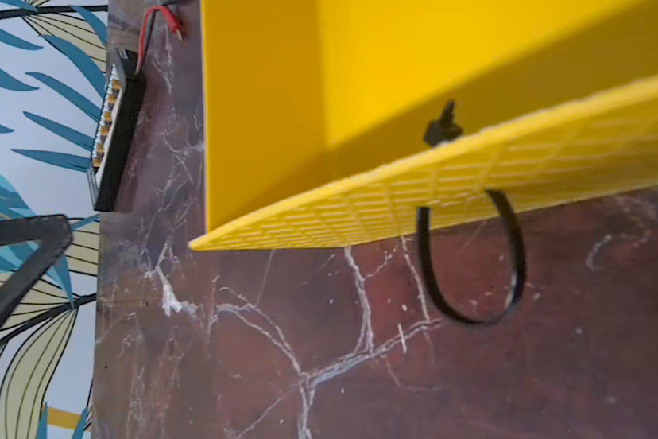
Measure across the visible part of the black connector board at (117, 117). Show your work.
Real size ≈ 15.3 cm
Edge pixels: (100, 210), (130, 52)
Size in pixels = √((130 − 100)² + (210 − 52)²) = 161 px
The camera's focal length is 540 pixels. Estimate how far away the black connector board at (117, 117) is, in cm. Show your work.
Depth = focal length × real size / size in pixels = 540 × 15.3 / 161 = 51.3 cm
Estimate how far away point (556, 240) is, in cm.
14.7
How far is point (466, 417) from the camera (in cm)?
16.7
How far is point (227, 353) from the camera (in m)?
0.31
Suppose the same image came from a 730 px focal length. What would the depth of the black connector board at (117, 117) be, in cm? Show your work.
Depth = focal length × real size / size in pixels = 730 × 15.3 / 161 = 69.4 cm
